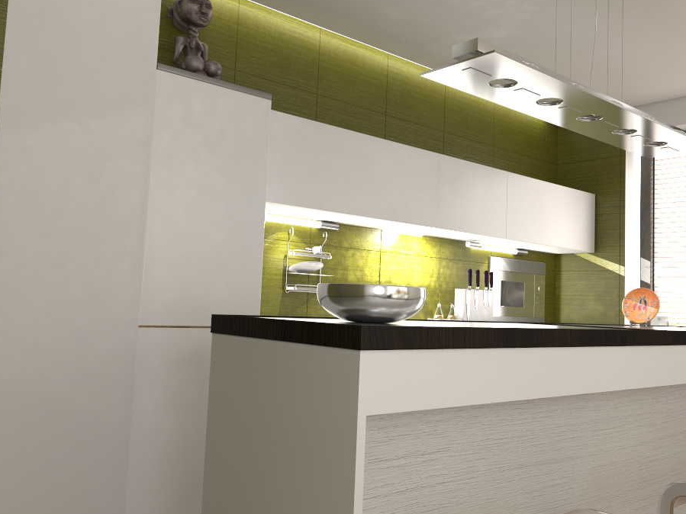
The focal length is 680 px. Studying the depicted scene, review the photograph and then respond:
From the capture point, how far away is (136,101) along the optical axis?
2.57m

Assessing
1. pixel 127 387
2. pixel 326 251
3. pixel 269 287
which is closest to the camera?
pixel 127 387

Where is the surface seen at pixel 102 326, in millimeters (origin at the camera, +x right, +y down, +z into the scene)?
(-870, 252, 2472)

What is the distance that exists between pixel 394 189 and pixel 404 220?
0.59ft

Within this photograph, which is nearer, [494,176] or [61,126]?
[61,126]

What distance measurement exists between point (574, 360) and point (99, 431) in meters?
1.66

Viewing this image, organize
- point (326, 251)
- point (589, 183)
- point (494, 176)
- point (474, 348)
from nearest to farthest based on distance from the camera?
point (474, 348) < point (326, 251) < point (494, 176) < point (589, 183)

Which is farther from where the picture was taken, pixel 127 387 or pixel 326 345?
pixel 127 387

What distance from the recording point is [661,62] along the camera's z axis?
3913 millimetres

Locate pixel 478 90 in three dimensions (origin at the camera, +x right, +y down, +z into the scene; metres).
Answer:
(0.50, -0.62, 2.48)

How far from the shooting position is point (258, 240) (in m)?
2.91

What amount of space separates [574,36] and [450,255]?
1527mm

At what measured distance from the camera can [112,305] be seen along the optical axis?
2497 mm

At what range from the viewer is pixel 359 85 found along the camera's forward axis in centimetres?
393

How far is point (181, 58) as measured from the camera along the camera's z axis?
10.5 feet

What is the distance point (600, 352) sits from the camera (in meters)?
2.11

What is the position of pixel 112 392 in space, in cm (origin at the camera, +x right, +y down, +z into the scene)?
(-84, 49, 249)

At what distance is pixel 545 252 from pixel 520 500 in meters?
3.19

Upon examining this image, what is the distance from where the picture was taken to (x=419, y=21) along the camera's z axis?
351cm

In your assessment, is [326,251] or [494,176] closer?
[326,251]

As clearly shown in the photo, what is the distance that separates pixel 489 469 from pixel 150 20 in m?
2.04

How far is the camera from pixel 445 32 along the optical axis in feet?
11.9

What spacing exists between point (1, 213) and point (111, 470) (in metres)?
0.99
